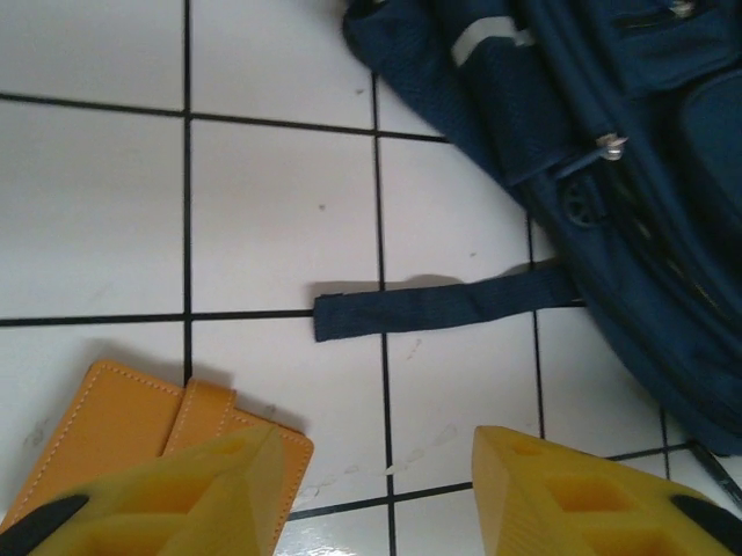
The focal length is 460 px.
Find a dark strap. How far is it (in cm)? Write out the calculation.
Pixel: (441, 307)
Endpoints: (443, 286), (450, 327)
Span in pixels = sqrt((450 - 443)**2 + (327 - 286)**2) = 42 px
Physical span ~ 2.3 cm
Depth = focal length * physical span / span in pixels = 460 * 2.3 / 42 = 25.2 cm
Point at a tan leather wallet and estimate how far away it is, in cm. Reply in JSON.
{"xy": [116, 423], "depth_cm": 19.2}
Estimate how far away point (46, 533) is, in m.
0.06
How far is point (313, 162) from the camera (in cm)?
24.5
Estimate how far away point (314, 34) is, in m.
0.25
